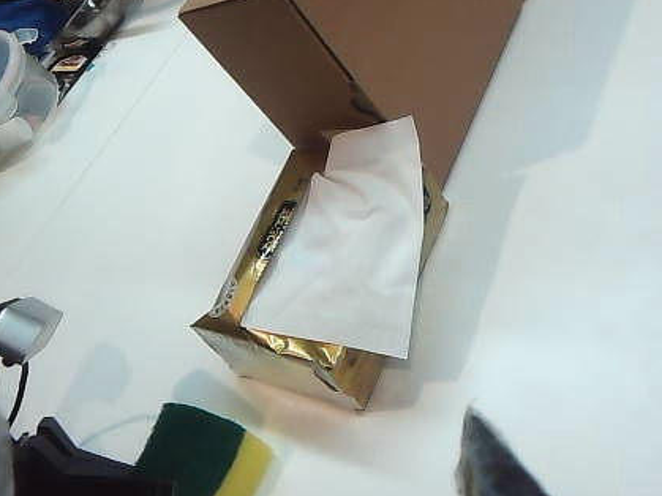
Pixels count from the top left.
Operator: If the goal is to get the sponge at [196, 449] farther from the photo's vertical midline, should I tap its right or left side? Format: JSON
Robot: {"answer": "right"}
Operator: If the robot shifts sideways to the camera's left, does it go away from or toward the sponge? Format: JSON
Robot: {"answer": "toward"}
